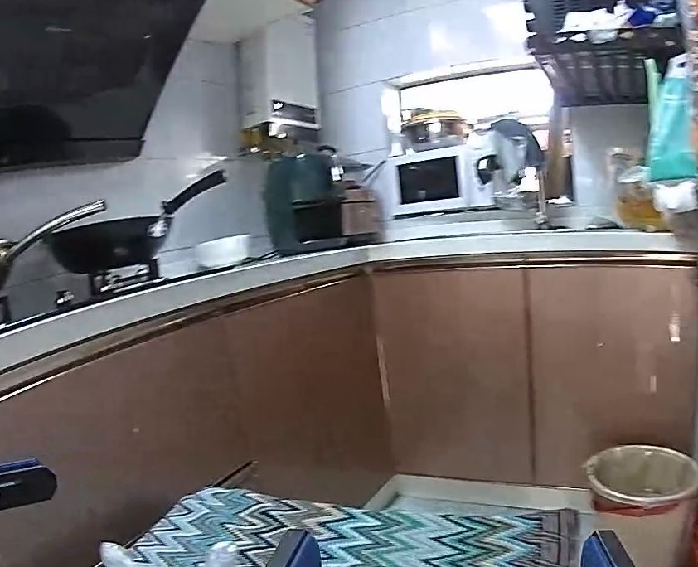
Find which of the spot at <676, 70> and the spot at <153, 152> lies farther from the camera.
The spot at <153, 152>
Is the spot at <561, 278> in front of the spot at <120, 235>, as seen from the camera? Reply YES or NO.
NO
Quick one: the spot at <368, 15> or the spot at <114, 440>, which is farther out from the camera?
The spot at <368, 15>
